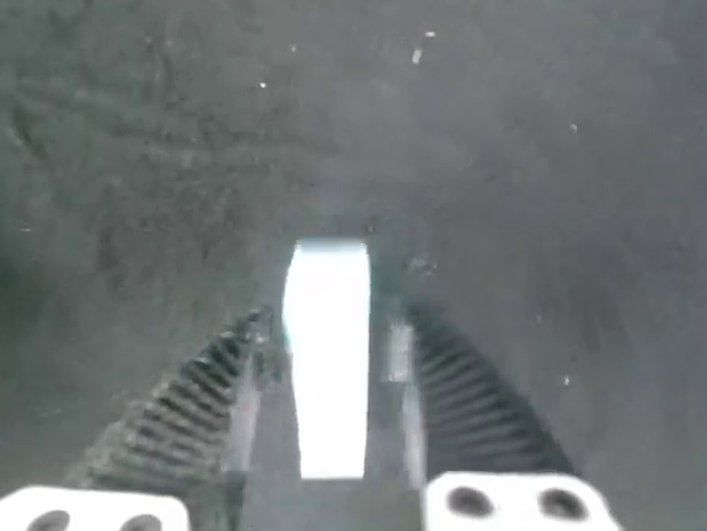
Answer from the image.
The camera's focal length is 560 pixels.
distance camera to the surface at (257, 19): 11.6cm
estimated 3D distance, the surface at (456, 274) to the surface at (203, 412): 7.1cm
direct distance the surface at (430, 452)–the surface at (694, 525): 12.9cm
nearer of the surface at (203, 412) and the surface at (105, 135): the surface at (203, 412)
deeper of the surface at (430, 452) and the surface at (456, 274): the surface at (456, 274)
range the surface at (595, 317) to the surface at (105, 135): 12.6cm
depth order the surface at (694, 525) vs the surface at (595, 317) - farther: the surface at (694, 525)
